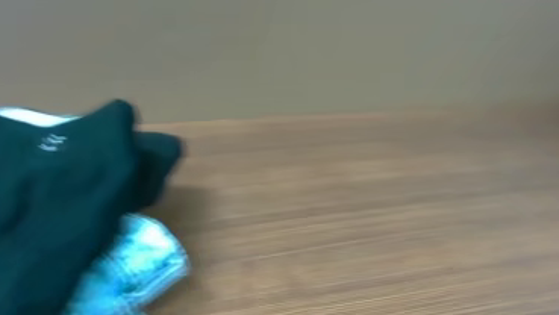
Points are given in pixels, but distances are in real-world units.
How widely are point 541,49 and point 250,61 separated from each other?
16.32 inches

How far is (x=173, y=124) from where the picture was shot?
0.602 meters

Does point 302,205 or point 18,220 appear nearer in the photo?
point 18,220

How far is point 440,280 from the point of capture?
370mm

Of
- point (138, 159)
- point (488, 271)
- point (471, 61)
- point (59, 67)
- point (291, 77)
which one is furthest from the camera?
point (471, 61)

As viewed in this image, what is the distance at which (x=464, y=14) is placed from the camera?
63.6 cm

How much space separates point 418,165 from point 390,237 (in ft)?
0.468

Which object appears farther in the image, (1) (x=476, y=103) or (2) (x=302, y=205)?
(1) (x=476, y=103)

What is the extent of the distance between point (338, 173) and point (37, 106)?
348 millimetres

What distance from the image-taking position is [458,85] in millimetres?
684

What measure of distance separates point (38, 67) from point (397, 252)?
1.406 feet

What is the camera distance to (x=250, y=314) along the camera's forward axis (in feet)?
1.100

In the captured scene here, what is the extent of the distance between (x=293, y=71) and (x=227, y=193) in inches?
8.47

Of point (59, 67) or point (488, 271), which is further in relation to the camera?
point (59, 67)

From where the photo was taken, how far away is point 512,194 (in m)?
0.486

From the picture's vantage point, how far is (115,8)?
0.546 metres

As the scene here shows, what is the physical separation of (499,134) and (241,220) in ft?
1.221

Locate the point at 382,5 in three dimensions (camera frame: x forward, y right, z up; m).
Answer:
(0.607, 0.126, 0.183)

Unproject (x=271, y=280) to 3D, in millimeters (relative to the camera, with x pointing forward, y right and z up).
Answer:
(366, -5, -93)

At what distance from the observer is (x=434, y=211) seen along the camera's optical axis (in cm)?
45.6

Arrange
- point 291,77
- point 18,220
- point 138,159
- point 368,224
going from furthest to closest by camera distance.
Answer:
point 291,77 > point 368,224 > point 138,159 > point 18,220

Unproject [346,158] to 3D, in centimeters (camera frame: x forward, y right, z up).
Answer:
(54.3, 7.4, -0.1)

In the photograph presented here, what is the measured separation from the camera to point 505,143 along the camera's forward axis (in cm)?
59.4
